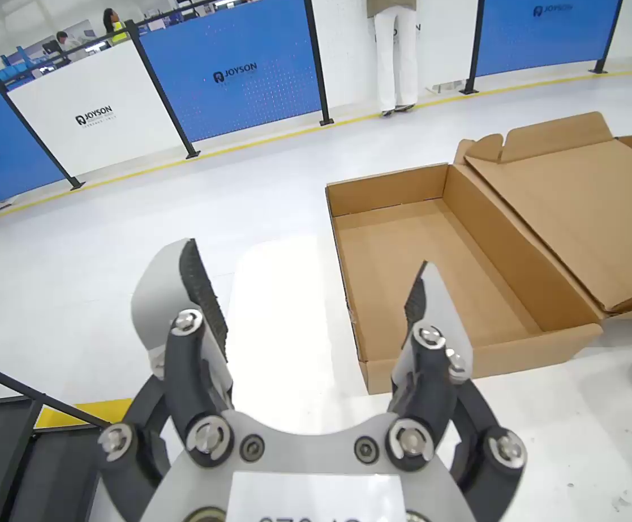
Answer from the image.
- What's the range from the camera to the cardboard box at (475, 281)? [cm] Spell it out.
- Thirty-six centimetres
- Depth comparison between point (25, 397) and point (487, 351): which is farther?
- Point (25, 397)
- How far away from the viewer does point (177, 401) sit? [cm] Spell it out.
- Seven centimetres
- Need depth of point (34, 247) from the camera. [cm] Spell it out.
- One hundred ninety-nine centimetres
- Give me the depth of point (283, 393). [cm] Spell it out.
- Twenty-nine centimetres
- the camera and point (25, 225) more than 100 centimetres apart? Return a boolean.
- True
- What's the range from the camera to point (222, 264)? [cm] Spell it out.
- One hundred fifty centimetres
